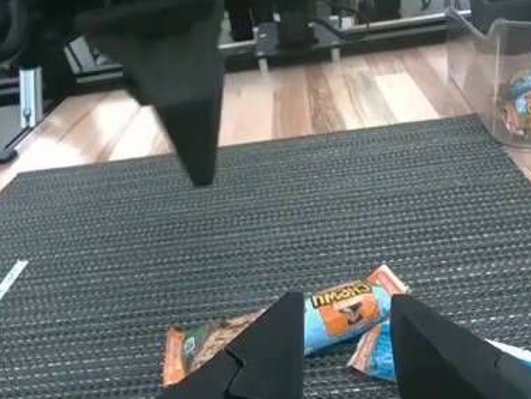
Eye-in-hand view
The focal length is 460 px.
State the up/down offset of the Granola Bars at [344, 317] from the gripper's pointing line in the gripper's frame.
Down: 73 millimetres
how much further does the gripper need to advance to be level with the Granola Bars at [344, 317]
116 millimetres
